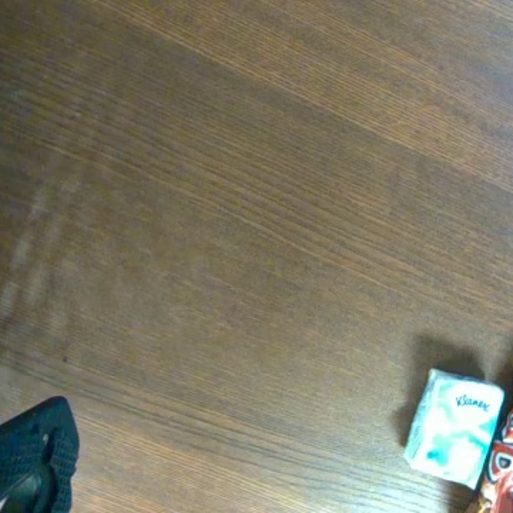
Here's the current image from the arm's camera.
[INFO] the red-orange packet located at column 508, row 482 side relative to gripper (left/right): Right
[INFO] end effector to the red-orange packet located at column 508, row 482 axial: 16.0 cm
